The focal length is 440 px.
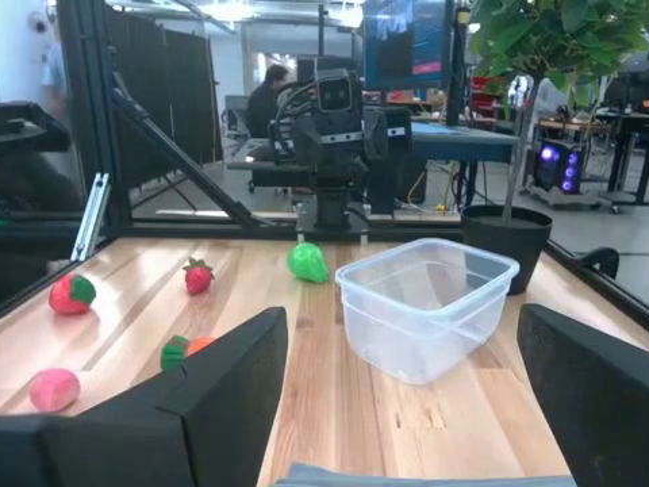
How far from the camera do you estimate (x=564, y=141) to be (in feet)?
14.440

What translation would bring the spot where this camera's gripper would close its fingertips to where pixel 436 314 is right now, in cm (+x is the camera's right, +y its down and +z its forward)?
(6.8, 3.7, 23.2)

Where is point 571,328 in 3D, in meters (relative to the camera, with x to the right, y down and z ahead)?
(0.050, 0.017, 0.085)

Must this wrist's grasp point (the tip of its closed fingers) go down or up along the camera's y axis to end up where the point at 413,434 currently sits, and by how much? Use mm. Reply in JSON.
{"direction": "down", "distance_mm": 127}

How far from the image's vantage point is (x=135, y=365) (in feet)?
1.370

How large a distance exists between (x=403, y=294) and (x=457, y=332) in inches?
4.61

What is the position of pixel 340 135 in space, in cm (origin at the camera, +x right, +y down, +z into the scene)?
(2.1, -13.9, 57.4)

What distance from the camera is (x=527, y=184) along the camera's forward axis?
4562 millimetres

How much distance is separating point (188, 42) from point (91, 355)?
14.103 feet

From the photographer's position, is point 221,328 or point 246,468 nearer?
point 246,468

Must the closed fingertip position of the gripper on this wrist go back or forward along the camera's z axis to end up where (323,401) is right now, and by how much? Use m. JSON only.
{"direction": "forward", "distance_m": 0.260}

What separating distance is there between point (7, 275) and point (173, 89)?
146.45 inches

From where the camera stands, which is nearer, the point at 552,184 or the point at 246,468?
the point at 246,468

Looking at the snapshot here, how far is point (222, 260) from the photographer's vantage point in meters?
0.673

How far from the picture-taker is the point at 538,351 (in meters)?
0.092

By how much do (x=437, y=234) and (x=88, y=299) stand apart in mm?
533

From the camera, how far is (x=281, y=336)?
100 mm

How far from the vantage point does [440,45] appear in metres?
1.006

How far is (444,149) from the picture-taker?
1.183 meters

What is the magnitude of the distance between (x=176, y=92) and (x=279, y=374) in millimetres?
4390

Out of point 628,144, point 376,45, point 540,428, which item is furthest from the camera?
point 628,144

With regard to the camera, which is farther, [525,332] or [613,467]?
[525,332]

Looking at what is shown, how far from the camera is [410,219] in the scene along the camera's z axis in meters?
0.827

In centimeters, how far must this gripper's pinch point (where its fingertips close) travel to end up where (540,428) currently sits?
30.1

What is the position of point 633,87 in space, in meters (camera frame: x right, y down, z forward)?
(2.874, -1.456, 3.855)

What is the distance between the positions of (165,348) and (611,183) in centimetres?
499.3

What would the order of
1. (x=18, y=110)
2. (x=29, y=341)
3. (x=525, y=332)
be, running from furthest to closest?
(x=18, y=110), (x=29, y=341), (x=525, y=332)
